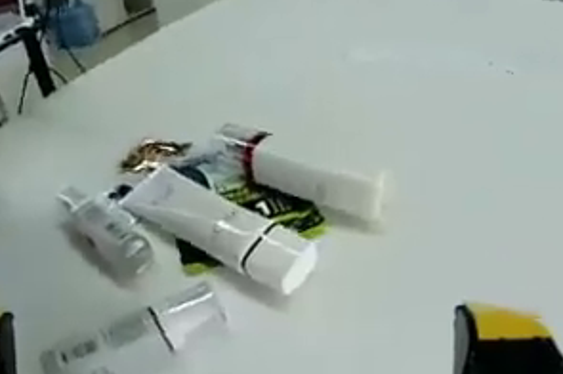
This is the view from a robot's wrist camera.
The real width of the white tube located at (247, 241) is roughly 41 mm.
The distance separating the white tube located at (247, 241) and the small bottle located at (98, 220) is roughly 129 mm.
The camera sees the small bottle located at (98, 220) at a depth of 315 mm.
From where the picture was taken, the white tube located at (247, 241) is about 272 mm away.
